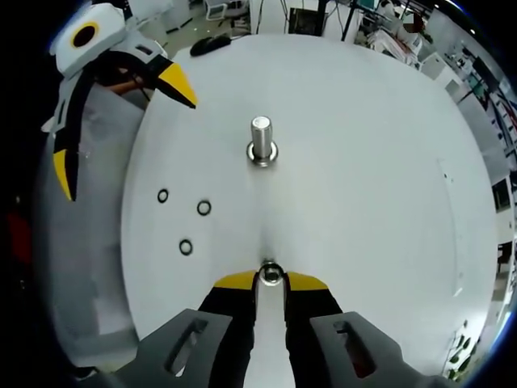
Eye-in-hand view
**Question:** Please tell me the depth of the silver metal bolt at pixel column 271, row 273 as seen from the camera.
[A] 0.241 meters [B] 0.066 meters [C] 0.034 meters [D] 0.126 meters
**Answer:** D

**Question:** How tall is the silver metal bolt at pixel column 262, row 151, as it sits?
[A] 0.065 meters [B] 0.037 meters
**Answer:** A

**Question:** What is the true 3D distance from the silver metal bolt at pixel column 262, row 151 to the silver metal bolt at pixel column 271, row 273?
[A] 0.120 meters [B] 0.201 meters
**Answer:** A

